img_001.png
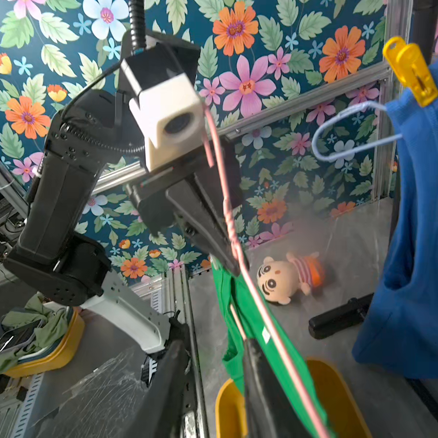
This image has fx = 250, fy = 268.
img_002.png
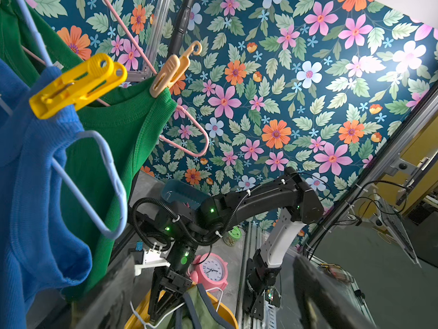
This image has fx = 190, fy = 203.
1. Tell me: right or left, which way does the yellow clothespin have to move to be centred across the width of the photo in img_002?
Right
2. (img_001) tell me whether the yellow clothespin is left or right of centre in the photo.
Right
